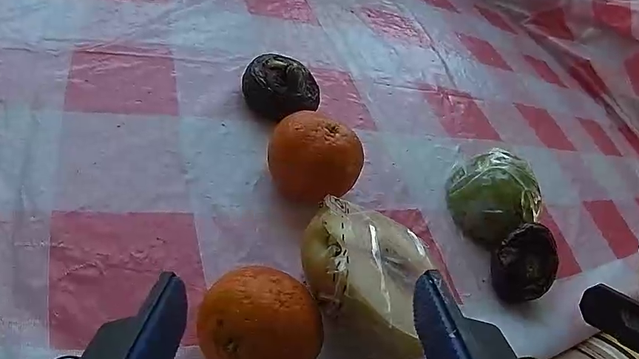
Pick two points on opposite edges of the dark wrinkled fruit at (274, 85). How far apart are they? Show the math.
Actual size ≈ 3.8 cm
Edge pixels: (242, 96), (311, 74)
Size in pixels = √((311 − 242)² + (96 − 74)²) = 72 px
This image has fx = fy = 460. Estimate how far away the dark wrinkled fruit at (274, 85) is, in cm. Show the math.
Distance = focal length × actual size ÷ size in pixels = 460 × 3.8 ÷ 72 = 24.3 cm
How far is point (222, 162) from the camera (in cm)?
20.2
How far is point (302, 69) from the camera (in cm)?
23.7
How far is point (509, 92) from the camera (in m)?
0.383
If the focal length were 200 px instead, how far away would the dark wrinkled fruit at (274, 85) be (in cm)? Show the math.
Distance = focal length × actual size ÷ size in pixels = 200 × 3.8 ÷ 72 = 10.6 cm
